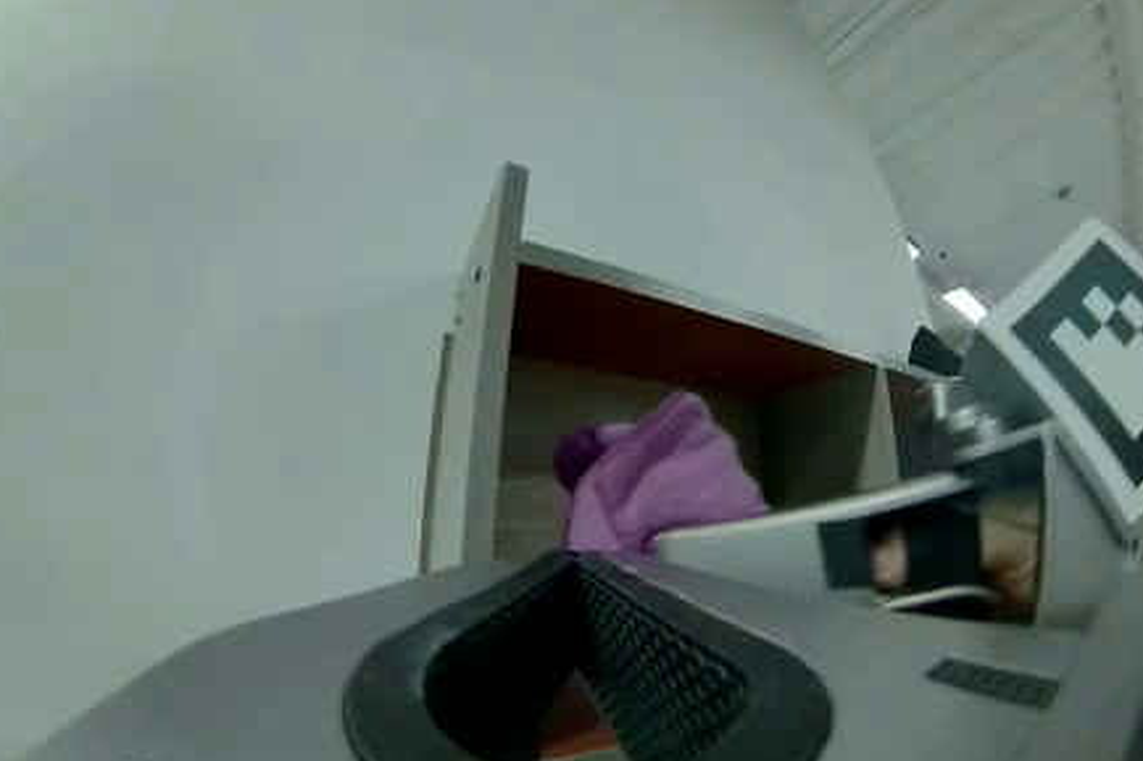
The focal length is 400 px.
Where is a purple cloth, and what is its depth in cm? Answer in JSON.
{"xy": [664, 475], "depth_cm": 14.6}
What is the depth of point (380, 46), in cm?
33.3
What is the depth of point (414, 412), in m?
0.266
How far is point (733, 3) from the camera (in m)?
0.796
